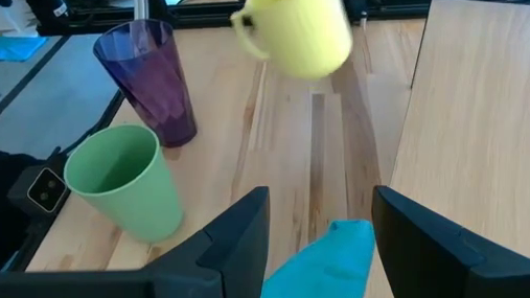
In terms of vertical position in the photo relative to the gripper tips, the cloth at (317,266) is further down.
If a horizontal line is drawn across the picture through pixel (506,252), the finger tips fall above it.
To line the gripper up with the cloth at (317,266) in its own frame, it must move 16.4 cm down.
